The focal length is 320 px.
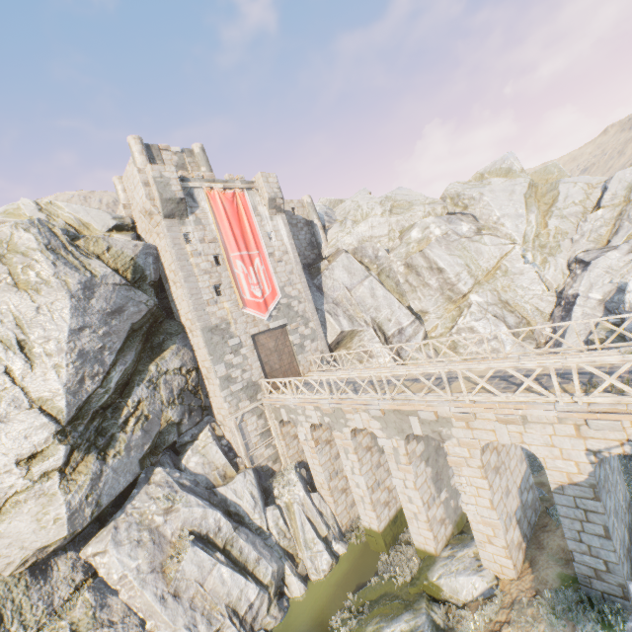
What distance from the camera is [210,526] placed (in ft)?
48.2

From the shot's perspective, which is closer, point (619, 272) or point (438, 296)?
point (619, 272)

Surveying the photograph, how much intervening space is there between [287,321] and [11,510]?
1569 centimetres

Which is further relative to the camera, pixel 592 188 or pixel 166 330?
pixel 592 188

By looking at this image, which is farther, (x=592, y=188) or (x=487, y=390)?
(x=592, y=188)

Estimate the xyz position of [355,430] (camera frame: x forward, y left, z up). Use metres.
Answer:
(15.41, -1.90, -5.56)

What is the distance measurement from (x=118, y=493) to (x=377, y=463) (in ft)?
39.6

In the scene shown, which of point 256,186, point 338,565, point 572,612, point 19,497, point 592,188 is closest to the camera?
point 572,612

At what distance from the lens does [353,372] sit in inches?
738

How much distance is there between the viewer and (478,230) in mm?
27219

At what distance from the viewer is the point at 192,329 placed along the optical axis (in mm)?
18797

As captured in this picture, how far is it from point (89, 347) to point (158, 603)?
10909mm

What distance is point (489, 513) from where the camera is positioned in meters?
11.1

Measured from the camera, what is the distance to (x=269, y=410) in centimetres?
1978

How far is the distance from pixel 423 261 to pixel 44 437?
26866 millimetres

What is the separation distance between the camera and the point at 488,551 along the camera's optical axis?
37.8 ft

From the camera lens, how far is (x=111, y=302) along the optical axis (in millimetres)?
15930

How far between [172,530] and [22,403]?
27.1ft

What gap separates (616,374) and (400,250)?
2303 centimetres

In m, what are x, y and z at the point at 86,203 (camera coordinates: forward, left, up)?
(77.56, 56.35, 27.51)

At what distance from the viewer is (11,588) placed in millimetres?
11578

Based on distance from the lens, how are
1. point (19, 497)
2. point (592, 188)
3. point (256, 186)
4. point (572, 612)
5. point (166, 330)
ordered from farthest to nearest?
point (592, 188), point (256, 186), point (166, 330), point (19, 497), point (572, 612)

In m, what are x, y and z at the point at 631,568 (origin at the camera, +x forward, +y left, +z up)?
(9.66, -9.65, -7.72)
